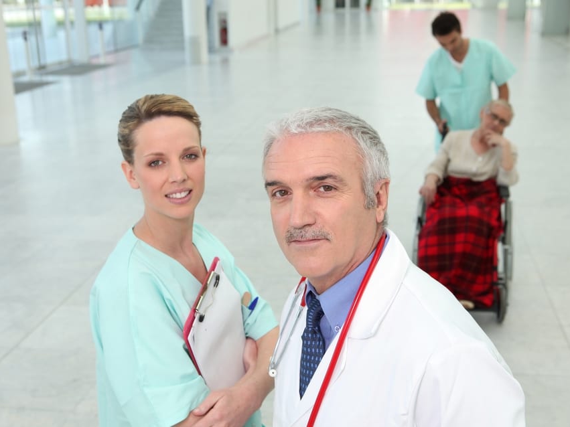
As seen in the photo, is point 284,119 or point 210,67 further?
point 210,67

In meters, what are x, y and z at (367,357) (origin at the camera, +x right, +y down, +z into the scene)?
(0.15, 0.27, 1.29)

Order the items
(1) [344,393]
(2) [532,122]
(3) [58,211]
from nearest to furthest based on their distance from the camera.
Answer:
(1) [344,393] < (3) [58,211] < (2) [532,122]

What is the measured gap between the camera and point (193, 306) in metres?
1.72

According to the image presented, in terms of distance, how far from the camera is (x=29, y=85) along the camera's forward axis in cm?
1408

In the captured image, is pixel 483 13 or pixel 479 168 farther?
pixel 483 13

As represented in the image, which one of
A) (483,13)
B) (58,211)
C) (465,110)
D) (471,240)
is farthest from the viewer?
(483,13)

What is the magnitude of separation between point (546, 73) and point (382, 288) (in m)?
14.1

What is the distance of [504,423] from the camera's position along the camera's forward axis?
1.18 meters

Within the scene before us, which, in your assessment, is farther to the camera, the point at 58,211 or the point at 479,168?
the point at 58,211

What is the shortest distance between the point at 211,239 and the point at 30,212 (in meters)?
4.75

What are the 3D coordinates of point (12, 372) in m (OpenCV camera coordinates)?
(-1.45, 0.85, 3.70)

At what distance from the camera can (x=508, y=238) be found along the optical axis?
4012mm

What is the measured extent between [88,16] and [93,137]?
10.9 metres

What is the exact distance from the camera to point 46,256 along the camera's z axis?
529 cm

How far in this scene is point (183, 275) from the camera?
180 cm

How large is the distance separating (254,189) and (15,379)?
3626mm

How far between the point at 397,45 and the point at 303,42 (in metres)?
3.21

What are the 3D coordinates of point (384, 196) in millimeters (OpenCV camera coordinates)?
(217, -37, 1507)

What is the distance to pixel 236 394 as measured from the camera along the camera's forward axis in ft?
5.77

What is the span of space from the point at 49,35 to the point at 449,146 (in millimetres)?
14810

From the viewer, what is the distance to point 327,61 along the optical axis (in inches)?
678

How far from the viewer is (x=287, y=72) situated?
1537 cm
